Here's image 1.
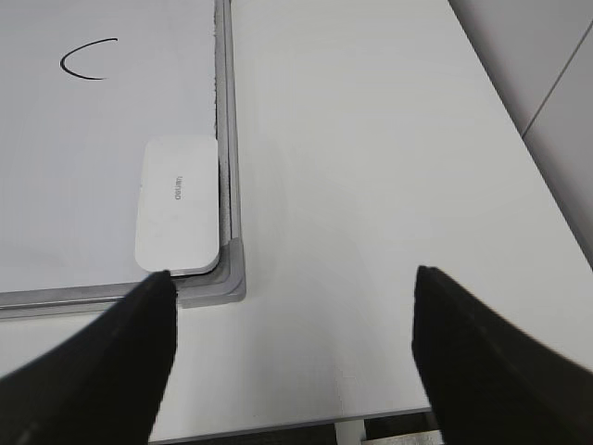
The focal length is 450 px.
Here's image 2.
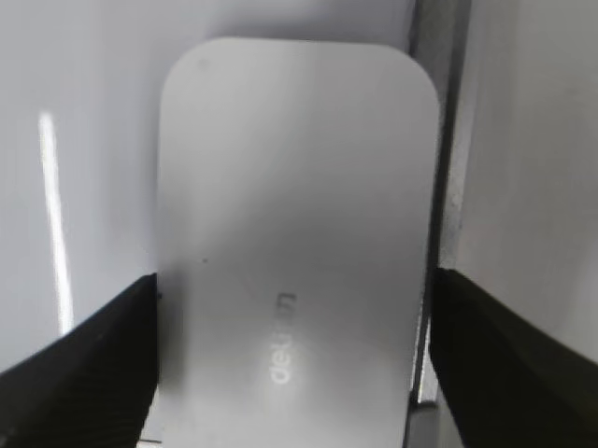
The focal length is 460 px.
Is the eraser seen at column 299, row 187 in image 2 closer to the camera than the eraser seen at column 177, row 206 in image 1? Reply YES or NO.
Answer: YES
